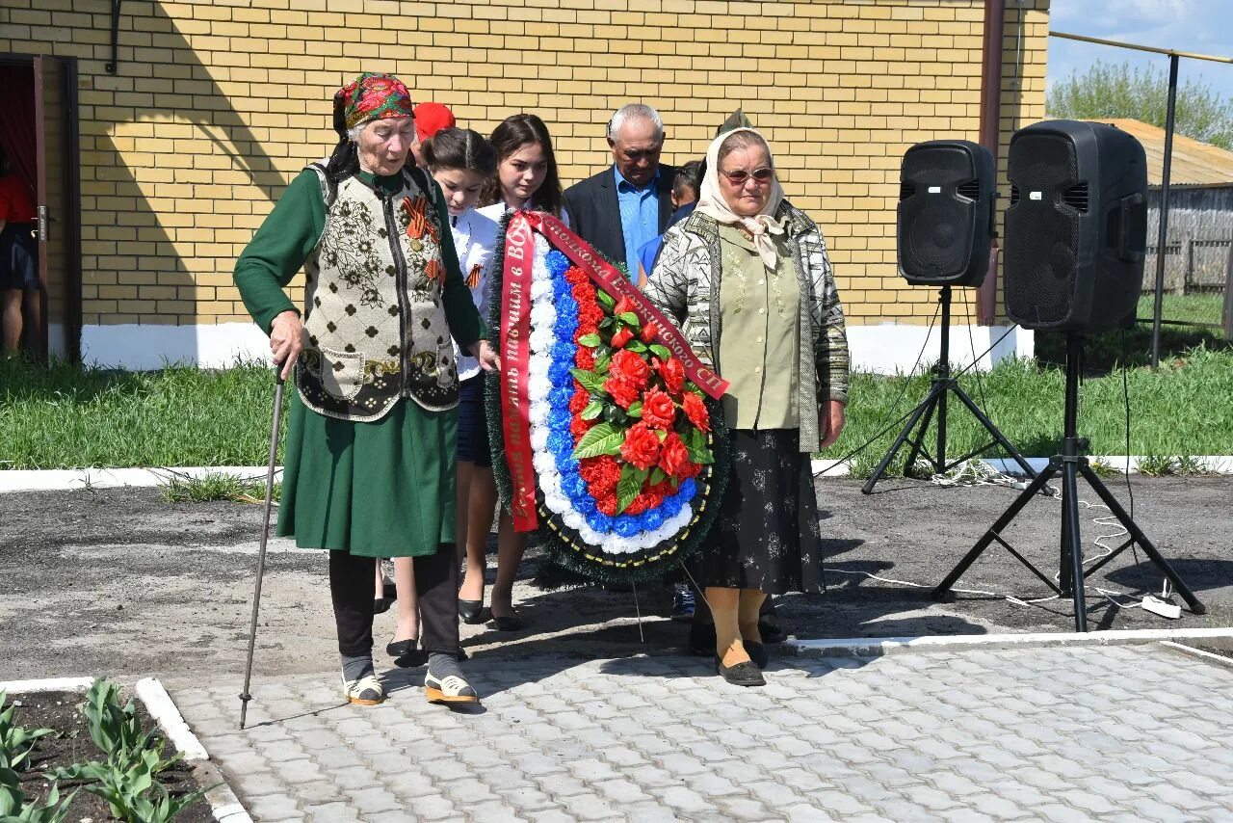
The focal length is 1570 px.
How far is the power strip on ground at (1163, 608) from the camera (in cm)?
663.7
